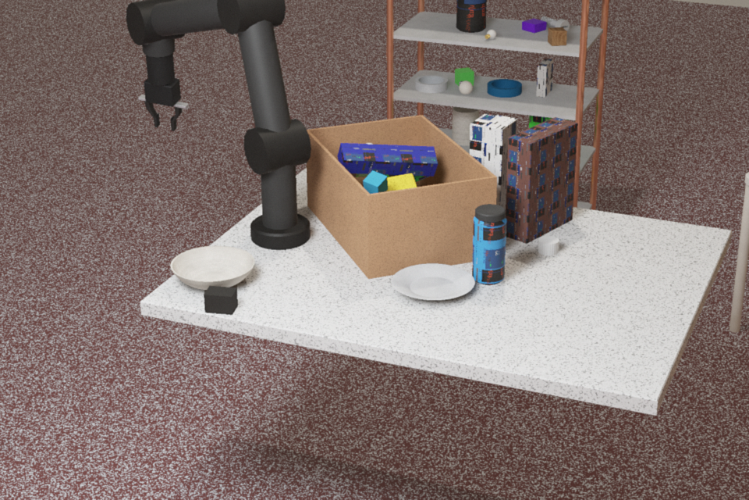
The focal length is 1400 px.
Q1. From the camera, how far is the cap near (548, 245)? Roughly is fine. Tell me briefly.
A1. Depth: 2.7 m.

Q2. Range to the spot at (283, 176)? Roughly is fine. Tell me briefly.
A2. The camera is 2.7 m from the spot at (283, 176).

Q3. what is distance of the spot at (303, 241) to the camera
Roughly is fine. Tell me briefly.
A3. It's about 2.8 m away.

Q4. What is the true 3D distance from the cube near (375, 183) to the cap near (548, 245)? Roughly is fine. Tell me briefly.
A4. That's roughly 0.4 m.

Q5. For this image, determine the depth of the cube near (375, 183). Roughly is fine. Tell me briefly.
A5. 2.7 m, roughly.

